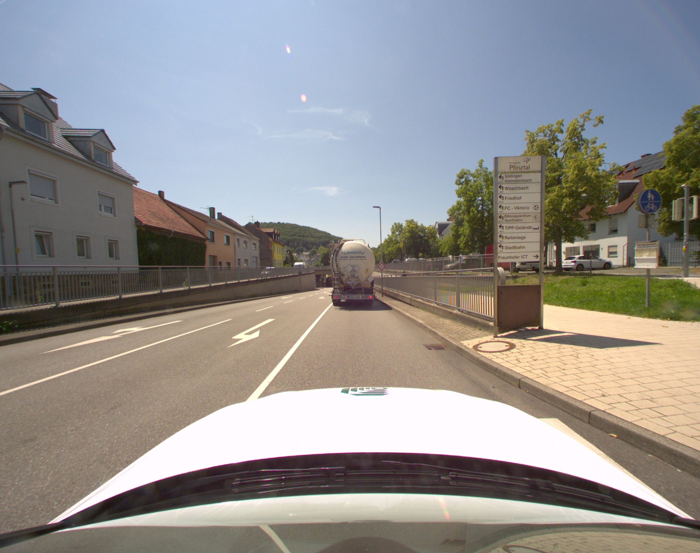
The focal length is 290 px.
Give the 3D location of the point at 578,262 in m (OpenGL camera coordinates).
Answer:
(20.77, 1.22, -25.27)

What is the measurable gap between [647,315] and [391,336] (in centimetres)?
608

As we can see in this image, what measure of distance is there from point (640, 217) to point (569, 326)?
106 ft

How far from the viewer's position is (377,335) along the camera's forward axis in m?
7.88

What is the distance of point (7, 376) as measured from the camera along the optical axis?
4.85 m

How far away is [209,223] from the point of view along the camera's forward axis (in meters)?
36.4

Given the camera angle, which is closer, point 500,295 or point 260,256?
point 500,295

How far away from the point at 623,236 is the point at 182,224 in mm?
44825

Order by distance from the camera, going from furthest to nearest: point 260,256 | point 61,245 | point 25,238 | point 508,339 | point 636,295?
1. point 260,256
2. point 61,245
3. point 25,238
4. point 636,295
5. point 508,339

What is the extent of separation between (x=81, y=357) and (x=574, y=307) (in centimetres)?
1267

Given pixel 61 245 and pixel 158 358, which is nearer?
pixel 158 358

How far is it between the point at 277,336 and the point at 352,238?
369 inches

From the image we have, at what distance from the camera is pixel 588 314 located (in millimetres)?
7144

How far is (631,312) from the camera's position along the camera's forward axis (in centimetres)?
690

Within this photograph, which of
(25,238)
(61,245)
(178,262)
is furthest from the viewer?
(178,262)

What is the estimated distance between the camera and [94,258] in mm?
18070

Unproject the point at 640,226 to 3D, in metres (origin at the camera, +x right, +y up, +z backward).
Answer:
(28.36, 4.80, -26.91)

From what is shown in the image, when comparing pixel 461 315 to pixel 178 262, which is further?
pixel 178 262

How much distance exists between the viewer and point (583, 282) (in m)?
11.5

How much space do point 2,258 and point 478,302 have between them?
64.8ft

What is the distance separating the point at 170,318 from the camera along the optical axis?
1216 centimetres

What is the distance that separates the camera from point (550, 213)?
44.5 ft

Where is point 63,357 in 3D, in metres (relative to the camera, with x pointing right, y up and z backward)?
(-5.74, -1.62, -5.96)
